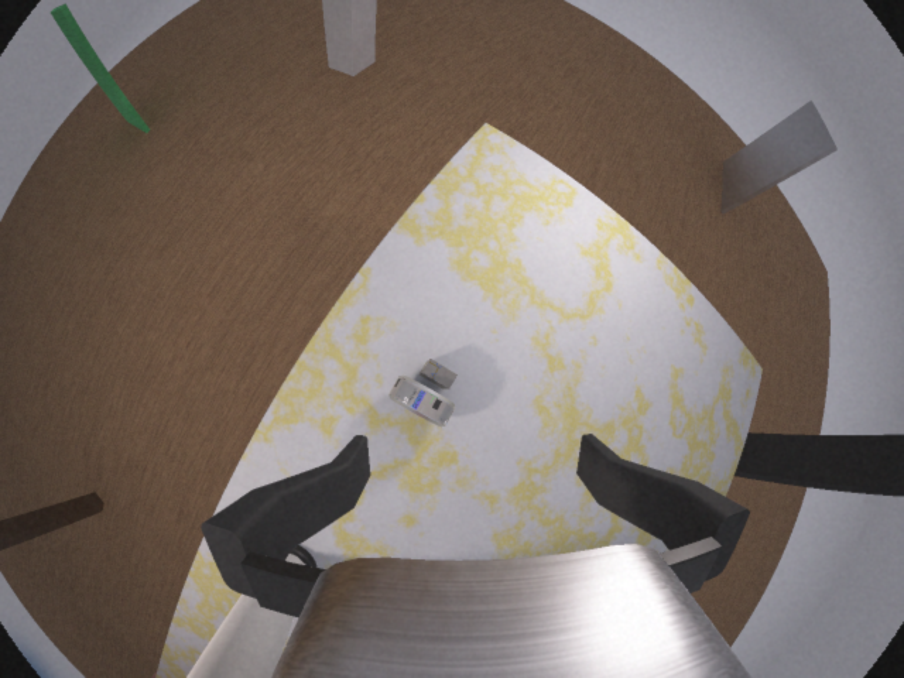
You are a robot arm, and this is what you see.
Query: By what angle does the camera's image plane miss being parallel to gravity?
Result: Approx. 77°
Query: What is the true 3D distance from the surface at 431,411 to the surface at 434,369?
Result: Approx. 59 mm
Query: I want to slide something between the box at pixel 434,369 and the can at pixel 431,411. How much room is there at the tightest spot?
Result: Approx. 13 mm
